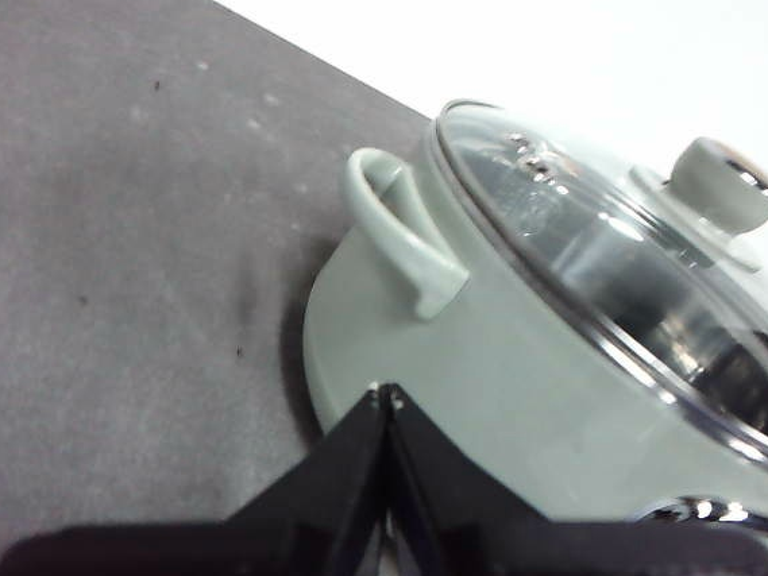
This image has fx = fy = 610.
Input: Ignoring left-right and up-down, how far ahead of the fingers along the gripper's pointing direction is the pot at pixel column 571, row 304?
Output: 6.5 cm.
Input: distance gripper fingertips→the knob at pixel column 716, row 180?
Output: 19.7 cm.
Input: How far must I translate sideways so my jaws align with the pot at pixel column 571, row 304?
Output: 5.9 cm right.
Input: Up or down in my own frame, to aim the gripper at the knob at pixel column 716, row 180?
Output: Up.
